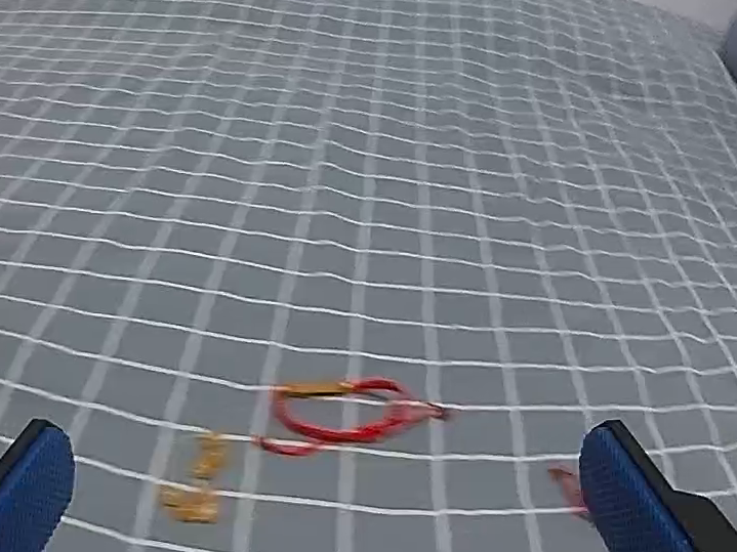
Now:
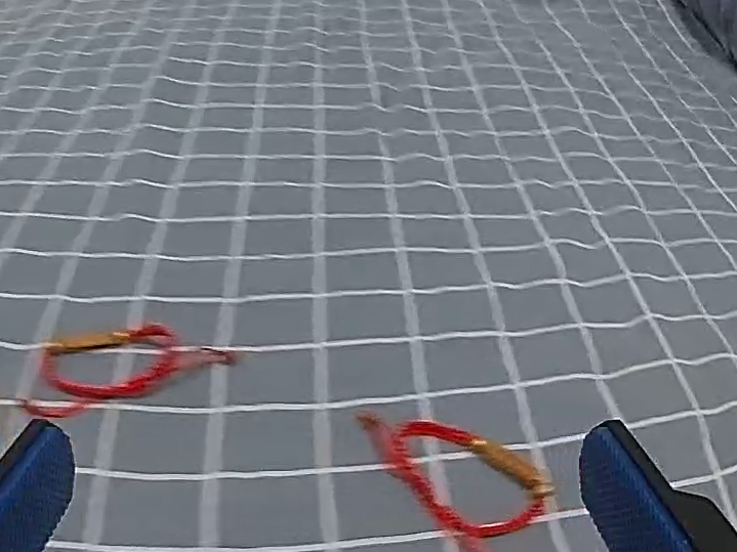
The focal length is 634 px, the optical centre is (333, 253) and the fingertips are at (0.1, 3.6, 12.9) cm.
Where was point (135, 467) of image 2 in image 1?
[375, 503]
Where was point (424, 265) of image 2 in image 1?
[583, 347]
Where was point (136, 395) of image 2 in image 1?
[368, 441]
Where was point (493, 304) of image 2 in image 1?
[639, 384]
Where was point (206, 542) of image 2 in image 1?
out of view
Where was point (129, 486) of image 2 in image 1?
[373, 520]
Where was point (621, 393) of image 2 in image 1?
[735, 463]
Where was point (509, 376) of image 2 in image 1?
[656, 443]
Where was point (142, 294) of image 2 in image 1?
[357, 349]
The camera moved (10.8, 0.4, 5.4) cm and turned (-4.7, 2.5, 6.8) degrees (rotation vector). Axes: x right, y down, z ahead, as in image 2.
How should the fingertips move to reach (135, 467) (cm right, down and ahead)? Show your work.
Match in image 1: (375, 503)
Lens distortion: too large to triangulate
Estimated depth ≈ 25.7 cm
Right of the camera ≈ -8.7 cm
Down from the camera ≈ 9.4 cm
From the fingertips = (right, down, depth) - fingertips = (-8.7, 9.4, 25.7) - (0.1, 3.6, 12.9) = (-8.8, 5.8, 12.8) cm
Would the fingertips close on that exact spot? no
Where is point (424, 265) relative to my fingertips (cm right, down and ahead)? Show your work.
Match in image 1: (583, 347)
Lens distortion: too large to triangulate
Estimated depth ≈ 37.2 cm
Right of the camera = (x - centre x) · depth / focal length = (424 - 333) · 37.2 / 634 = 5.3 cm
Down from the camera = (y - centre y) · depth / focal length = (265 - 253) · 37.2 / 634 = 0.7 cm
From the fingertips = (right, down, depth) - fingertips = (5.3, 0.7, 37.2) - (0.1, 3.6, 12.9) = (5.2, -2.9, 24.3) cm
Would the fingertips close on that exact spot? no
